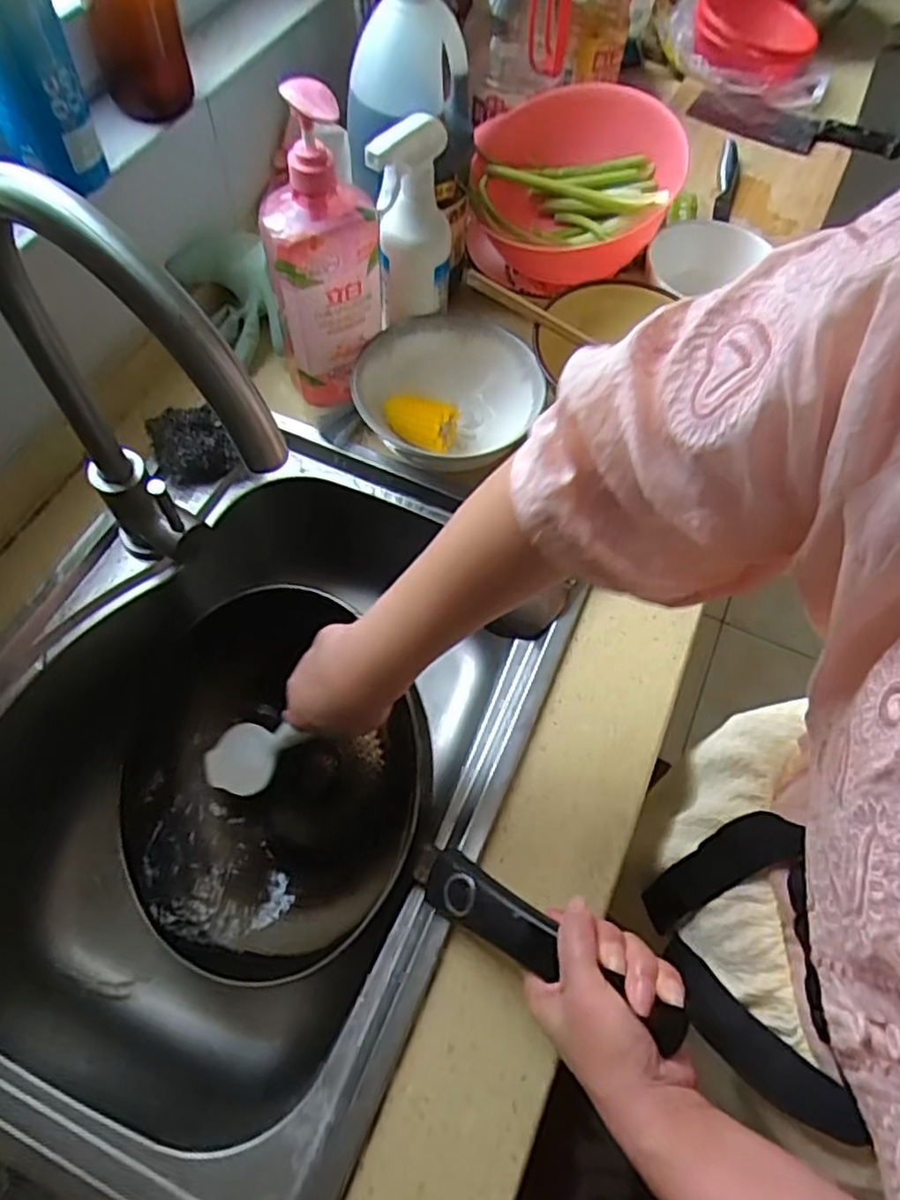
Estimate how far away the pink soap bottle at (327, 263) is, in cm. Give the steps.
Opposite edges: (281, 82), (348, 399)
Real size ≈ 27.4 cm
Apparent size = √((348 - 281)² + (399 - 82)²) = 324 px
Focal length ≈ 680 px
Distance = focal length · real size / apparent size = 680 · 27.4 / 324 = 57.5 cm
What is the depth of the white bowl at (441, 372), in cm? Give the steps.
Opposite edges: (351, 393), (548, 393)
Real size ≈ 18.5 cm
Apparent size = 548 - 351 = 197 px
Distance = focal length · real size / apparent size = 680 · 18.5 / 197 = 63.9 cm
